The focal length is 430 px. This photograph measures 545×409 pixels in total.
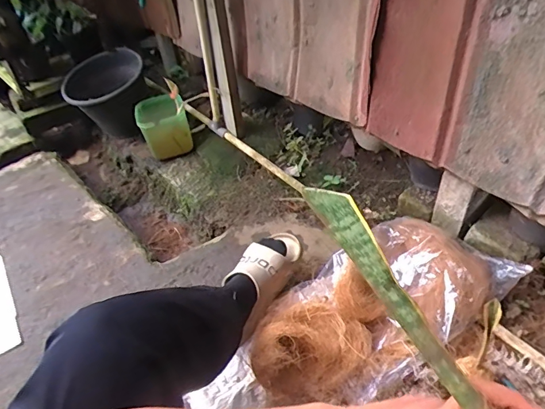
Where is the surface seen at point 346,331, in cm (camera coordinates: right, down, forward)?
(14.3, 24.5, 82.0)

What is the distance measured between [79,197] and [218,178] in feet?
1.32

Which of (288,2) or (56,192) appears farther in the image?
(56,192)

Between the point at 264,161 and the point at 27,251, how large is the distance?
2.245 ft

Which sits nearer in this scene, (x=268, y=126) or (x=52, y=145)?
(x=268, y=126)

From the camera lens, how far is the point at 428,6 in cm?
74.8

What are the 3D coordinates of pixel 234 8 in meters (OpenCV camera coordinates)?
(-0.107, -0.547, 1.191)

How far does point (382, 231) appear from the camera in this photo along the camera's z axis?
99.1 centimetres

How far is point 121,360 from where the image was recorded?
0.52m

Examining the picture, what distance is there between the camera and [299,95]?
1.12 metres

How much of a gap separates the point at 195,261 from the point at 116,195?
50.6cm

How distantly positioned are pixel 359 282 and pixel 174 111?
0.78 metres

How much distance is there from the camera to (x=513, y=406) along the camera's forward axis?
271 millimetres

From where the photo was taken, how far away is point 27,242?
112.6cm

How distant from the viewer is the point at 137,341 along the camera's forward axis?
526mm

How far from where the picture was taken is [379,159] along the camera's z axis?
133.6cm

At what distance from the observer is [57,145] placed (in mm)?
1569

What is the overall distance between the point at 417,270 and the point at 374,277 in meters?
0.66

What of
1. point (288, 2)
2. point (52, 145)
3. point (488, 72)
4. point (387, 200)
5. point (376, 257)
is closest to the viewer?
point (376, 257)

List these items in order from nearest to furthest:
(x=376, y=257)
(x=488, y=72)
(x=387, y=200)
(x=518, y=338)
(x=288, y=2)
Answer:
(x=376, y=257) → (x=488, y=72) → (x=518, y=338) → (x=288, y=2) → (x=387, y=200)

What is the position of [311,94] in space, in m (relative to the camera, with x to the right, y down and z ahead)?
(0.100, -0.283, 1.099)

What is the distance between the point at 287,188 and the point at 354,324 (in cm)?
52.6

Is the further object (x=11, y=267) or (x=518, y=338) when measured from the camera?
(x=11, y=267)
